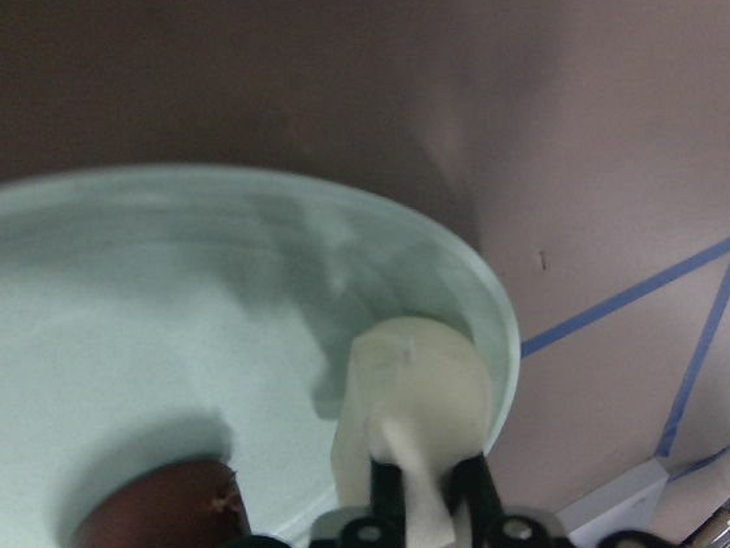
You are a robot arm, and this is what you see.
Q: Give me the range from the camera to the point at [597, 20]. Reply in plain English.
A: About 13.6 centimeters.
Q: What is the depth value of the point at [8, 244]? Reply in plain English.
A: I'd say 10.5 centimeters.
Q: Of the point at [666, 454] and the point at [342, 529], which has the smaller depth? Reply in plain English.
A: The point at [342, 529] is nearer.
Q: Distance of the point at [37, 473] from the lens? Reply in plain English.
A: That's 14.7 centimeters.
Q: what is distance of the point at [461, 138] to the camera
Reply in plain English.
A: Roughly 14.2 centimeters.
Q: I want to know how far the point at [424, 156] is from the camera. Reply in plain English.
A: The depth is 14.1 centimeters.
